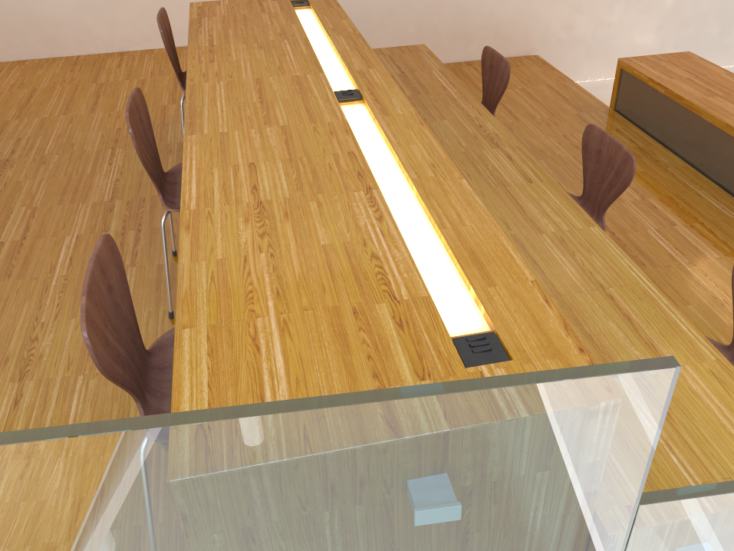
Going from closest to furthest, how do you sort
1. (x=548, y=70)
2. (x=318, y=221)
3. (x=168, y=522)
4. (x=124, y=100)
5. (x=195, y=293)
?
(x=168, y=522) < (x=195, y=293) < (x=318, y=221) < (x=124, y=100) < (x=548, y=70)

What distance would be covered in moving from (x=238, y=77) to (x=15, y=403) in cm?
138

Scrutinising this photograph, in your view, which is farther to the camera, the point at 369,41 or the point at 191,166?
the point at 369,41

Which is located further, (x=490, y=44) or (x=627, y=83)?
(x=490, y=44)

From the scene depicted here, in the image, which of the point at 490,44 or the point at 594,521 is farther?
the point at 490,44

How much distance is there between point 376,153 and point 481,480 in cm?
121

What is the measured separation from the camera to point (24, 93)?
4335 millimetres

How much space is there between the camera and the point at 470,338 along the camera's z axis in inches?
51.2

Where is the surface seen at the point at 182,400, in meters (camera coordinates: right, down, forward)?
(-0.32, 0.22, 1.19)

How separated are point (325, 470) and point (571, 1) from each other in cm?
542

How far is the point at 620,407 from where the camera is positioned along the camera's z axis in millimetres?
1008

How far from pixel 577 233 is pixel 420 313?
1023 millimetres

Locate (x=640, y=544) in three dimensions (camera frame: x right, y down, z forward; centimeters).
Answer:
(49, 49, 122)

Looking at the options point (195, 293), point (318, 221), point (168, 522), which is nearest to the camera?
point (168, 522)

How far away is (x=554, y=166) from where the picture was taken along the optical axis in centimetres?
395

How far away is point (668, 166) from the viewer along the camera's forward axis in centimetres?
389

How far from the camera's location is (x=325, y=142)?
81.7 inches

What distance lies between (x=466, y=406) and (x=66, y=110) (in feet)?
12.6

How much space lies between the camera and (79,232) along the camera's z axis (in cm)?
287

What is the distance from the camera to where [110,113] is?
3.99 metres

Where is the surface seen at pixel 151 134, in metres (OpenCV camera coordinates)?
(-0.73, -0.48, 2.32)

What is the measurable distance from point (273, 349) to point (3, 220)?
2.23m

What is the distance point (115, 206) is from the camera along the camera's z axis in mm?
3052
